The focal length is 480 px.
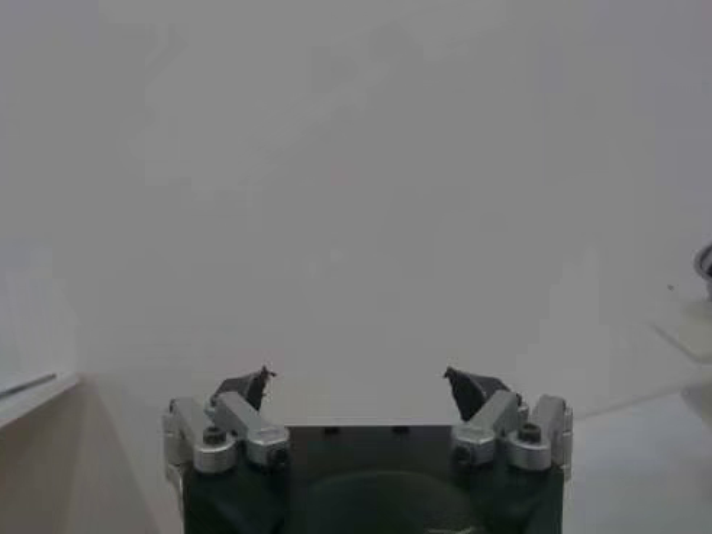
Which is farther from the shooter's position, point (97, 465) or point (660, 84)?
point (97, 465)

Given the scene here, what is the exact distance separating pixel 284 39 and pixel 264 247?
9.48 inches

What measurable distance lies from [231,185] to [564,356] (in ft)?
1.534

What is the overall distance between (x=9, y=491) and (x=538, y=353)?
2.454 ft

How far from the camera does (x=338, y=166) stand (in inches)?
22.30

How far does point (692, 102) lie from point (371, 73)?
1.192 ft

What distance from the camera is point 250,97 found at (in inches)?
21.76

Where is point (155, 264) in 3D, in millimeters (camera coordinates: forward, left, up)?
(584, 251, 3)

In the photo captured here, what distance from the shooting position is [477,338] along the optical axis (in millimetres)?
608

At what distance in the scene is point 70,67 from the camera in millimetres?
543

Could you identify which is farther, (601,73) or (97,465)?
(97,465)

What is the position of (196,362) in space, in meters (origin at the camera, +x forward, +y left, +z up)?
(0.608, 0.207, -0.123)

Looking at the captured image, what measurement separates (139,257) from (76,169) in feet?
0.427

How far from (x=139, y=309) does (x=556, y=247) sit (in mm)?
523

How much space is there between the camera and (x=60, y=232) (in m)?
0.575

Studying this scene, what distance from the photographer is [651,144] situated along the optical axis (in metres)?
0.563

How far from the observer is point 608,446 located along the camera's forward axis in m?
0.553

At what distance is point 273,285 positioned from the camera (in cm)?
59.1

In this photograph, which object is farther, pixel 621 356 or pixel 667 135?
pixel 621 356

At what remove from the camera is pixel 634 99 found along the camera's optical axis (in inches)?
21.79

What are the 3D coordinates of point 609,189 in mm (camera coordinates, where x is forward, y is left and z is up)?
(573, -298, 91)
